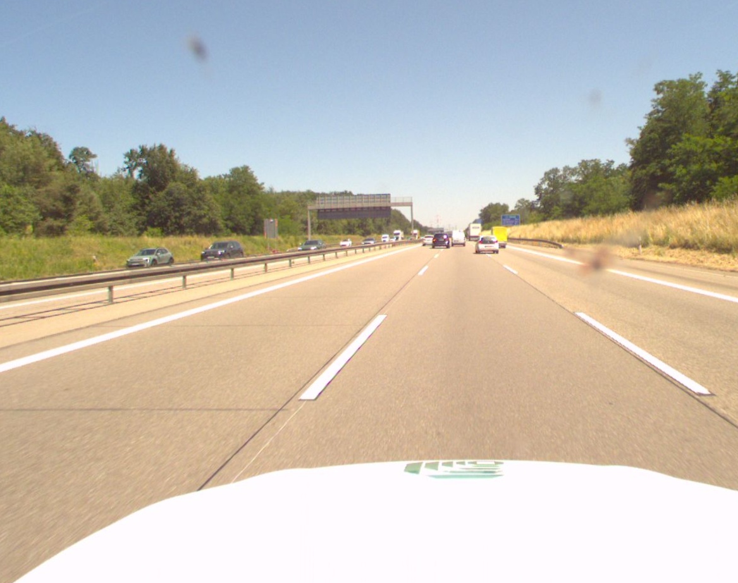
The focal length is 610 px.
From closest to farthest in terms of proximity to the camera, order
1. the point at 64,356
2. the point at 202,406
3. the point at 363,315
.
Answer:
the point at 202,406 → the point at 64,356 → the point at 363,315

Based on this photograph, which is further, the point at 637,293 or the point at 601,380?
the point at 637,293

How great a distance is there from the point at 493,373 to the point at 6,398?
4743 millimetres

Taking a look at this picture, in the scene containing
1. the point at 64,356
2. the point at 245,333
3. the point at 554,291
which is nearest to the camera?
the point at 64,356

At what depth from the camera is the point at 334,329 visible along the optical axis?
10.2m

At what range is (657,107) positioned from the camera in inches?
2519

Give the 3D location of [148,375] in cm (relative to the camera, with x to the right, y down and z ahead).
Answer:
(-233, 86, 716)

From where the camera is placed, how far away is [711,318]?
9.84 m

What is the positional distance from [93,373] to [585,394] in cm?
528

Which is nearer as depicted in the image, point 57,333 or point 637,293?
point 57,333

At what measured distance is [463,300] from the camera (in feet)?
45.2

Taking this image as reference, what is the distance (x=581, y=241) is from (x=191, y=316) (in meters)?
49.3

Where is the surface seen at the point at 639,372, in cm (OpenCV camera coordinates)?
(289, 84, 629)

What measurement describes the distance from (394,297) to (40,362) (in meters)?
8.22

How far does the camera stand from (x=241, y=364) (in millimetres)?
7548

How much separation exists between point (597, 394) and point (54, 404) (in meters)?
5.00

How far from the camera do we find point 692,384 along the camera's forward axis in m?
5.73

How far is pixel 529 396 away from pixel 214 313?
817 centimetres

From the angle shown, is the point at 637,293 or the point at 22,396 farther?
the point at 637,293

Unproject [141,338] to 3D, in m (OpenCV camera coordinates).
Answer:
(-3.27, 0.64, 9.72)

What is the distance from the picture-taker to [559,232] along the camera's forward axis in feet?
222

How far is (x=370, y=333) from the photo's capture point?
9.55 meters

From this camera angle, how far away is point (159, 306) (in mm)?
14067
